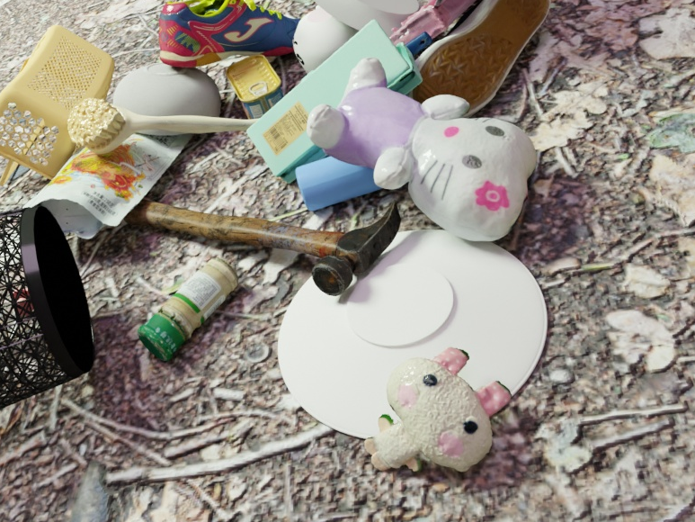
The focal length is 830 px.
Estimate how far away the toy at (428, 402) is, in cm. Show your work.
Edge pixels: (365, 449), (510, 394)
Actual span ≈ 11.4 cm
Span in the image = √((510 − 365)² + (449 − 394)²) = 155 px
Depth = focal length × actual span / span in the image = 830 × 11.4 / 155 = 61.0 cm
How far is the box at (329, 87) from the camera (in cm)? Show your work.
Edge pixels: (266, 165), (406, 47)
Actual span ≈ 19.3 cm
Span in the image = √((406 − 266)² + (165 − 47)²) = 183 px
Depth = focal length × actual span / span in the image = 830 × 19.3 / 183 = 87.5 cm
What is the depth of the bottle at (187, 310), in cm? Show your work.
Edge pixels: (228, 265), (148, 350)
Actual span ≈ 11.1 cm
Span in the image = √((228 − 148)² + (350 − 265)²) = 117 px
Depth = focal length × actual span / span in the image = 830 × 11.1 / 117 = 78.7 cm
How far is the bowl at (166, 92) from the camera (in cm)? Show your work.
Edge pixels: (112, 96), (220, 98)
Actual span ≈ 13.6 cm
Span in the image = √((220 − 112)² + (98 − 96)²) = 108 px
Depth = focal length × actual span / span in the image = 830 × 13.6 / 108 = 104.5 cm
